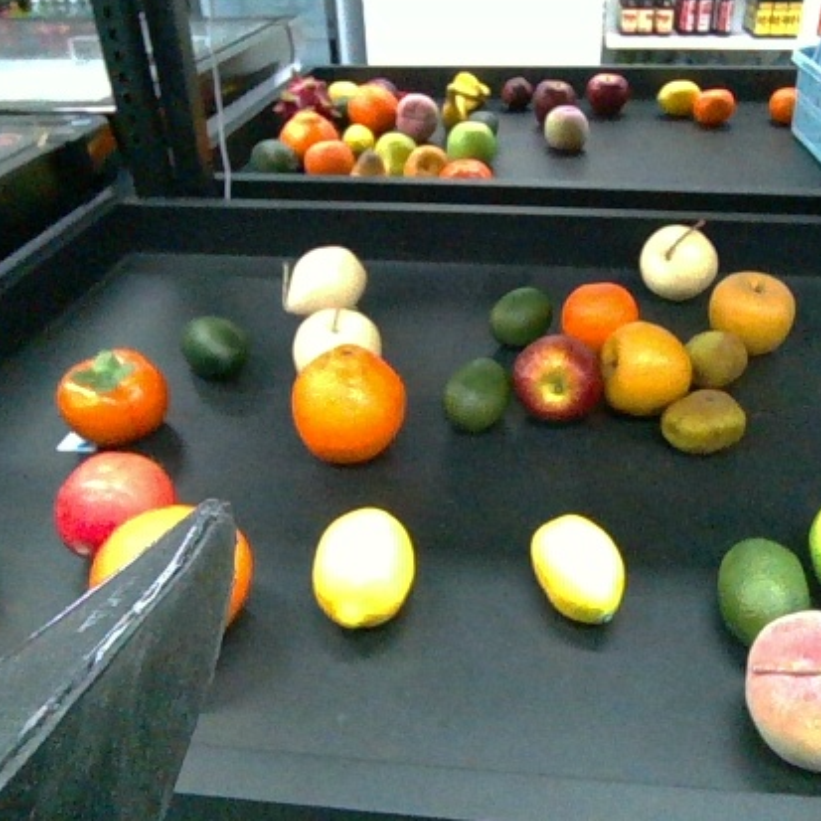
> Assuming the lemon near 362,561 and the rounded green fruit near 213,342 were identical in real size, which would cover more pixels, the lemon or the rounded green fruit near 213,342?
the lemon
> With image rows numbered from the top starting at zero, is the row number of the lemon larger than that of the rounded green fruit near 213,342?
yes
> If this photo were flipped upside down, would the lemon appear below the rounded green fruit near 213,342?
no
> Packing a shelf left to right in the order shown in the photo, does the rounded green fruit near 213,342 go in before or after the lemon?
before
> If you moved straight from the lens to each object at the same pace, which trip, to the rounded green fruit near 213,342 or the lemon, would be slower?
the rounded green fruit
> If the gripper were directly over the lemon but should be over the rounded green fruit near 213,342, which way should it shift to correct the error, left or right?
left
